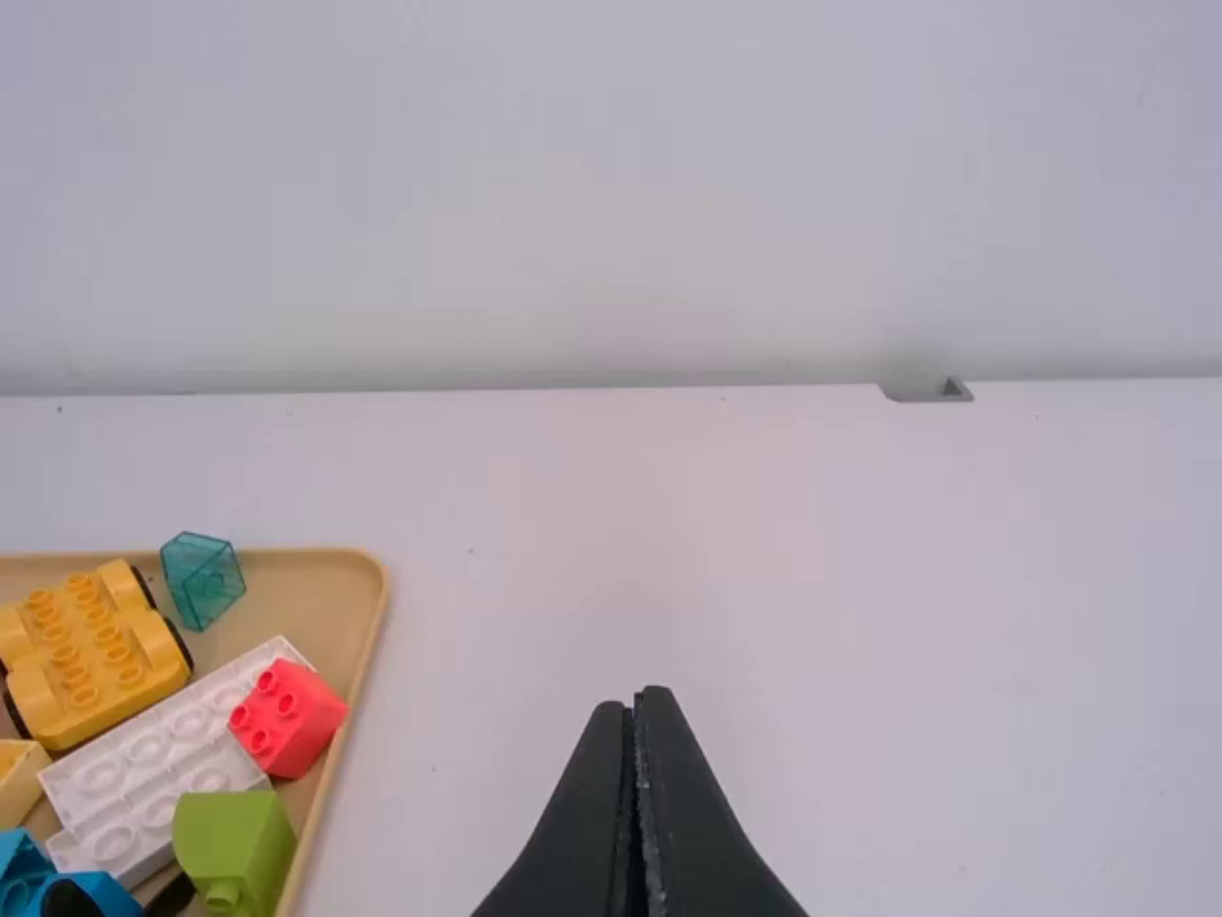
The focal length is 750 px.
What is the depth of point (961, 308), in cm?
57.2
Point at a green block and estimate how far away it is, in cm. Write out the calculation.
Position in the image: (235, 849)
Edges: (177, 861), (295, 847)
Size in pixels = √((295 - 177)² + (861 - 847)²) = 119 px
Real size ≈ 3.9 cm
Distance from the camera = focal length · real size / size in pixels = 750 · 3.9 / 119 = 24.6 cm
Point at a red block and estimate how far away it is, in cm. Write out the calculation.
Position in the image: (289, 717)
Edges: (251, 692), (325, 749)
Size in pixels = √((325 - 251)² + (749 - 692)²) = 93 px
Real size ≈ 3.7 cm
Distance from the camera = focal length · real size / size in pixels = 750 · 3.7 / 93 = 29.8 cm
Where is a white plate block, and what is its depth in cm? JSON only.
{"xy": [144, 788], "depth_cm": 26.8}
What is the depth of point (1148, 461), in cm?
48.6
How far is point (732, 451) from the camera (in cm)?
49.6
